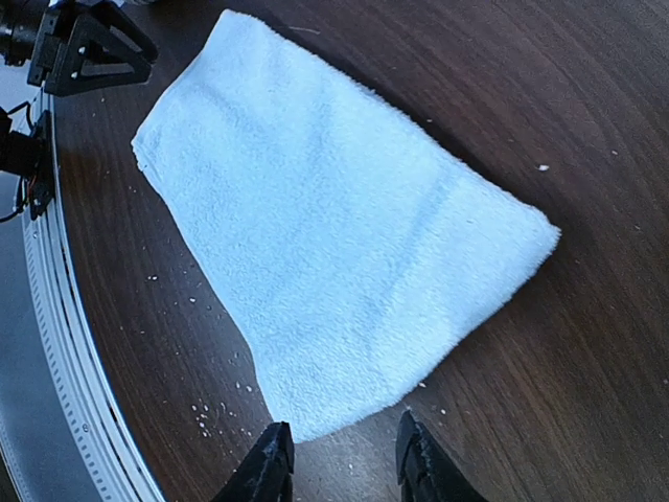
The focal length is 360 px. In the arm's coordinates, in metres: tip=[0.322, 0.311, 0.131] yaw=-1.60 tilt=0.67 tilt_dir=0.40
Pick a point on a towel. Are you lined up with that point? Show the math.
Towel: pixel (353, 250)
Where the gripper would land if lowered vertically: (395, 385)
Error right in the image ≈ -0.025 m
Error up in the image ≈ 0.073 m
Image right, in the arm's axes = (cos(yaw), sin(yaw)) = (cos(-1.60), sin(-1.60)) = (-0.029, -1.000)
Image up, in the arm's axes = (-sin(yaw), cos(yaw)) = (1.000, -0.029)
Move = error right × image right + error up × image up = -0.025 × (-0.029, -1.000) + 0.073 × (1.000, -0.029) = (0.074, 0.023) m
Goal = tip + move = (0.322, 0.311) + (0.074, 0.023) = (0.396, 0.334) m
Length of the move = √(0.074² + 0.023²) = 0.077 m
Lined up (within 0.02 m)? 0.077 ≥ 0.02, so no
